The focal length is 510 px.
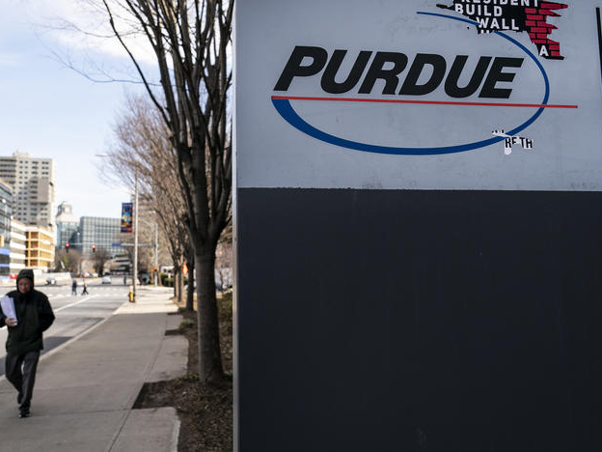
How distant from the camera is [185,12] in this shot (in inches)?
280

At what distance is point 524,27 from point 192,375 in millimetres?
6857

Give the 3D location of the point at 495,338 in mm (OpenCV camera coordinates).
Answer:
(1132, 655, 3021)

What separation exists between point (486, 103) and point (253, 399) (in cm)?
222

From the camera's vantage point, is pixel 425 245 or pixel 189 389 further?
pixel 189 389

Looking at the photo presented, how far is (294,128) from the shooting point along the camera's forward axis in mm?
2941

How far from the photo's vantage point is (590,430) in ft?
10.1

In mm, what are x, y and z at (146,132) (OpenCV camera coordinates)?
(-4606, -2768, 15157)

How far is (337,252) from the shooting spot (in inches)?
115

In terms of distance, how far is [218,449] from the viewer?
5.04m

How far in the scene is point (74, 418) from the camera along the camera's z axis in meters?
6.08

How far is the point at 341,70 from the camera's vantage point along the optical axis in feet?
9.94

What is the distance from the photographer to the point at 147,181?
1935 cm

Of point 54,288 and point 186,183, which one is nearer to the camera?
point 186,183

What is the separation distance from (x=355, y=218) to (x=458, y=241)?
2.08ft

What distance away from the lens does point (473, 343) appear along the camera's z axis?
3.00 metres

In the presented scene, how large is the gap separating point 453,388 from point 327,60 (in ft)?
6.68

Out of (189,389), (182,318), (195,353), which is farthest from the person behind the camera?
(182,318)

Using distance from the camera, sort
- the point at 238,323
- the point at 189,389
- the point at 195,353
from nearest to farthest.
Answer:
1. the point at 238,323
2. the point at 189,389
3. the point at 195,353

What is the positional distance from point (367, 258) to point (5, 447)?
4.50 meters

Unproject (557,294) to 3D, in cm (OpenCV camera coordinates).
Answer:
(153, 41, 310)

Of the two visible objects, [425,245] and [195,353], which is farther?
[195,353]

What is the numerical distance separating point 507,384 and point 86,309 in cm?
2625
